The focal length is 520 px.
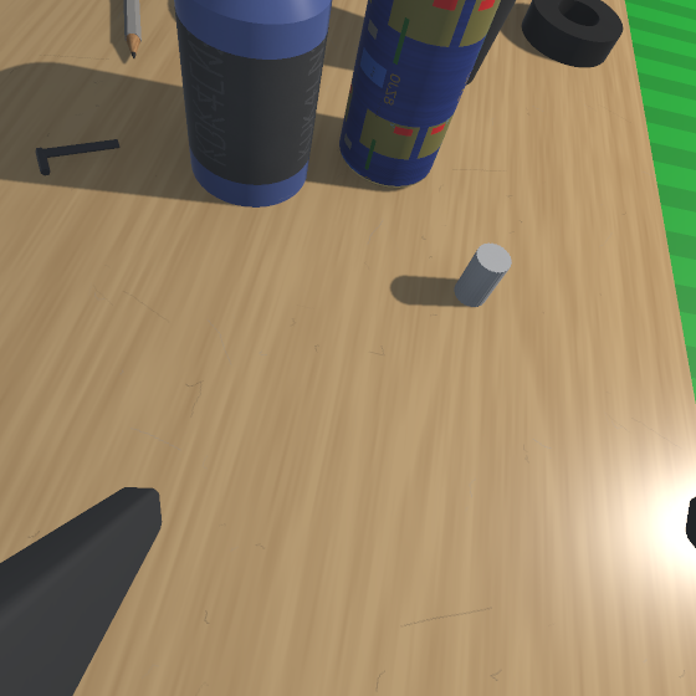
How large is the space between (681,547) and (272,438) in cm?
17.2

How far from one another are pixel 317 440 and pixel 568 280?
6.33 inches

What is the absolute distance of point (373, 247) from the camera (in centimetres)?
25.9

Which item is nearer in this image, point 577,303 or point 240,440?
point 240,440

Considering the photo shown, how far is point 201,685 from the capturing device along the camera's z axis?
0.162 metres

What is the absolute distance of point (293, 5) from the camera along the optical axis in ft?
0.596

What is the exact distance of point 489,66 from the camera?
0.354 metres

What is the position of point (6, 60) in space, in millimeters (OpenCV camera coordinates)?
(-180, -152, 275)

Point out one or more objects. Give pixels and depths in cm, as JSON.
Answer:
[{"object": "hex key", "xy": [70, 151], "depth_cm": 25.0}, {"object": "bottle", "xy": [251, 93], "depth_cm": 20.3}, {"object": "can", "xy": [409, 85], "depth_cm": 22.5}, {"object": "cap", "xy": [482, 275], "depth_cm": 23.2}]

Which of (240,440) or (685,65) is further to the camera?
(685,65)

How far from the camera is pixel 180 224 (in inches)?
9.64

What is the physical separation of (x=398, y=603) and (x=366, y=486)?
1.65 inches

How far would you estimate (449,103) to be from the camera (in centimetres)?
23.9

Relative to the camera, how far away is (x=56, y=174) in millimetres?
245

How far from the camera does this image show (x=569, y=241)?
287 mm

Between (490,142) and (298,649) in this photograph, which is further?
(490,142)

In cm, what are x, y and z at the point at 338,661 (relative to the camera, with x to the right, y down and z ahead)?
(-0.3, 10.4, 17.2)

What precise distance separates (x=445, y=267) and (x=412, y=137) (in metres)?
0.064
